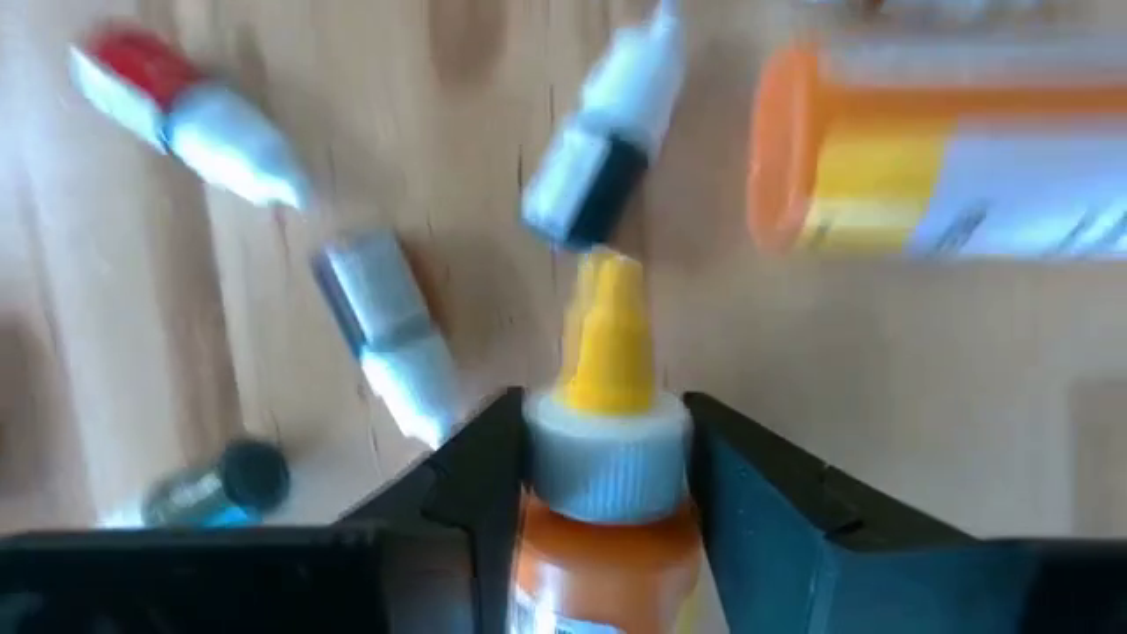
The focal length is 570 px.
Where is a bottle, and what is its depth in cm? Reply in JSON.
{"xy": [937, 141], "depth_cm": 8.1}
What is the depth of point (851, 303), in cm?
11.7
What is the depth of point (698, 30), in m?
0.115
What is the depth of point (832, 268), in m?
0.117
